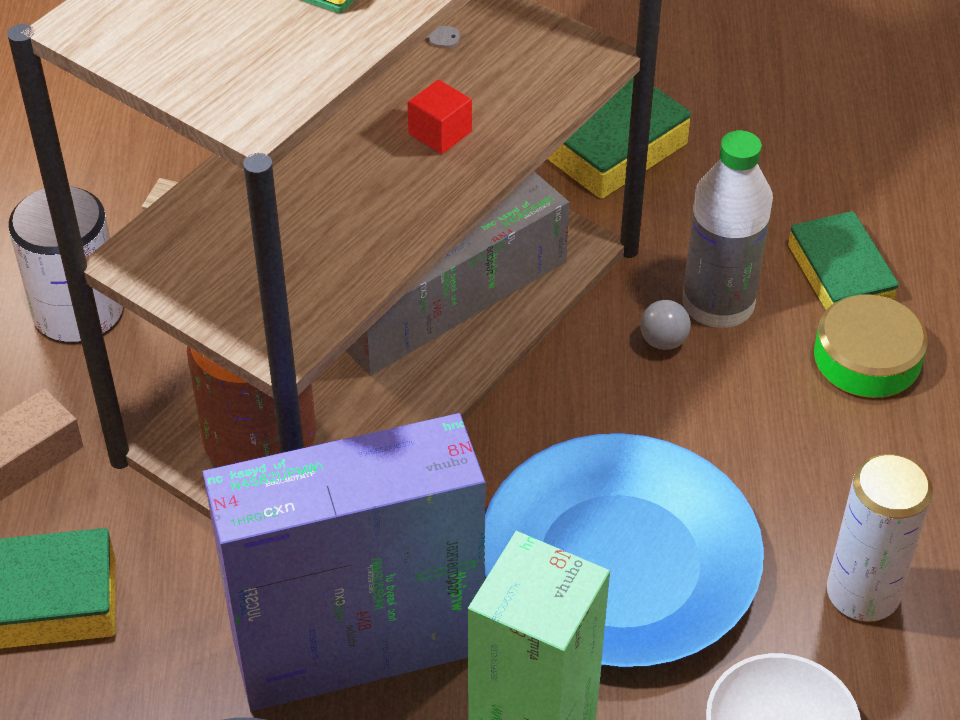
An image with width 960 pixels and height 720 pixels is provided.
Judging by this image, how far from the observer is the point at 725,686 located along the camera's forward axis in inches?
50.95

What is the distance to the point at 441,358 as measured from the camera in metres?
1.497

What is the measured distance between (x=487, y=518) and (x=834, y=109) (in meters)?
0.565

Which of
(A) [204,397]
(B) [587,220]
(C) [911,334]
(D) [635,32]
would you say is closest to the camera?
(A) [204,397]

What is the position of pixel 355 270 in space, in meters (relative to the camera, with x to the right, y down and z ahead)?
(-0.084, -0.060, 1.281)

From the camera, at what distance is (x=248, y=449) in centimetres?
138.7

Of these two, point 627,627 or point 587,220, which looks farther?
point 587,220

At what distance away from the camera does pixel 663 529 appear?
1.400 meters

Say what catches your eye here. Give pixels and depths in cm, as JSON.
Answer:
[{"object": "can", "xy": [878, 537], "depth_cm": 127.2}]

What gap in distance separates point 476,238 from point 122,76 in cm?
43.9

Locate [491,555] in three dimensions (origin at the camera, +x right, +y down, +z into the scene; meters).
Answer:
(0.008, 0.141, 1.364)

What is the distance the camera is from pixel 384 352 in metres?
1.477

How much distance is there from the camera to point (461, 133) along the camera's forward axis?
1359 millimetres

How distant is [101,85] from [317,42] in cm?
12.9

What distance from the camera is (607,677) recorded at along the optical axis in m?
1.323

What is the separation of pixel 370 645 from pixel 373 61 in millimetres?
407

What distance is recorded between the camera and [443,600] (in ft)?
4.163
